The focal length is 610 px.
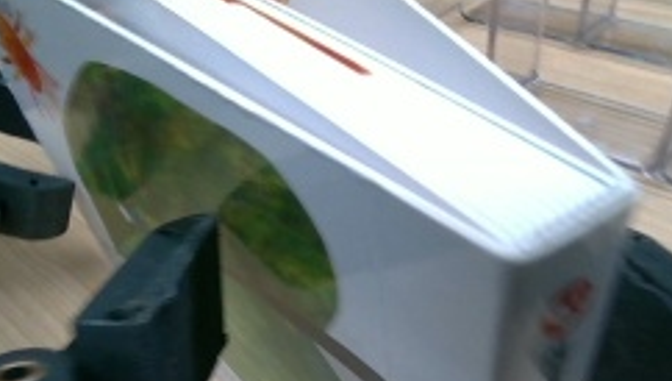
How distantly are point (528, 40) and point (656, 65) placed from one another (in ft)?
0.28

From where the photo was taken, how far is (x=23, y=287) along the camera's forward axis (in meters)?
0.23

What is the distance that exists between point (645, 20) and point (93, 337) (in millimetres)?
382

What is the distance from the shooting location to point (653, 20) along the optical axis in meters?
0.36

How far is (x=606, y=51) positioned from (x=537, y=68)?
0.195 feet

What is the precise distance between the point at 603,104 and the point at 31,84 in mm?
247

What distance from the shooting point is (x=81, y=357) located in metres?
0.07

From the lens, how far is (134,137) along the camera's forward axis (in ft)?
0.40

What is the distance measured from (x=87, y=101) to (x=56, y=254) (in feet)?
0.43

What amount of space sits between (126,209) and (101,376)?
4.14 inches

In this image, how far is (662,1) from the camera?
0.38 m

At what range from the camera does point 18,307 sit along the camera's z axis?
227 mm

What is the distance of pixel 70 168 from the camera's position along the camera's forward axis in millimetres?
192

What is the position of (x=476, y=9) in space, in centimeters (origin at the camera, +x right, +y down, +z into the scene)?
(9.0, -11.6, 39.8)

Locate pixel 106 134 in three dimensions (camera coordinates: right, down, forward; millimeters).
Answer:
(-54, -13, 146)

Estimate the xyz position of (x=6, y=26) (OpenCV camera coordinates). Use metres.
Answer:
(-0.089, -0.044, 0.167)

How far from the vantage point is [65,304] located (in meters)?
0.23

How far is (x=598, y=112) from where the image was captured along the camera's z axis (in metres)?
0.29
